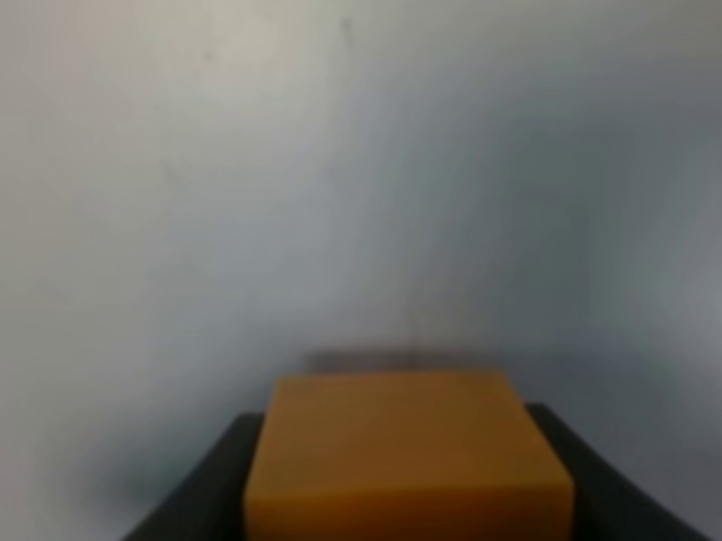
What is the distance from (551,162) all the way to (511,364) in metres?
0.042

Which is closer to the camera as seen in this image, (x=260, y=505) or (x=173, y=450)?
(x=260, y=505)

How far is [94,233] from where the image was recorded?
0.133 m

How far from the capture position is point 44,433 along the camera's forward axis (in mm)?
144

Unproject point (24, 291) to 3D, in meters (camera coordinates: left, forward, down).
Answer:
(0.066, 0.135, 0.004)

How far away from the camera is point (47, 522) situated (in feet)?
0.278

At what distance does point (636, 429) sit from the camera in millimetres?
106

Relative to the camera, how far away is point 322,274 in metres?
0.137

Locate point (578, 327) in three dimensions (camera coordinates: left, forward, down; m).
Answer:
(-0.044, 0.143, 0.012)

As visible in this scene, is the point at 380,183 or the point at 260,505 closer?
the point at 260,505

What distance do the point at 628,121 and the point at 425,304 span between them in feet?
0.172

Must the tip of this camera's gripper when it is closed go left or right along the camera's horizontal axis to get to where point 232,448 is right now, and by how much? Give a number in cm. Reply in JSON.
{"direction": "left", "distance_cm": 2.4}

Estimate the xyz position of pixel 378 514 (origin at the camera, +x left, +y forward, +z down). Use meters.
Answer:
(-0.002, 0.097, 0.034)

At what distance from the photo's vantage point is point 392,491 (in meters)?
0.097

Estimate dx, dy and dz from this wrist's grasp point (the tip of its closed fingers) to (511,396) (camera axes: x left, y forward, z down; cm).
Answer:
(-2.4, 0.3, -0.8)

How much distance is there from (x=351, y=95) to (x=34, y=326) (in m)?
0.077

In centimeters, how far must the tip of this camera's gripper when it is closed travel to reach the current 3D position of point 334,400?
1.0

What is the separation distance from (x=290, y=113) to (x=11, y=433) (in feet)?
0.287

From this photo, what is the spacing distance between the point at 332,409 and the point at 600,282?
6.2cm

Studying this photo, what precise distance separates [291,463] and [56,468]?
0.229 feet

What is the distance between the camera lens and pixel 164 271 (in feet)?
0.445

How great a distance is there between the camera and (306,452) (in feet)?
0.347

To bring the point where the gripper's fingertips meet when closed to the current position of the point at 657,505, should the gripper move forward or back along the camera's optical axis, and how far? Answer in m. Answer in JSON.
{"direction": "back", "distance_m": 0.019}

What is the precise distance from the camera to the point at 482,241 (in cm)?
13.7
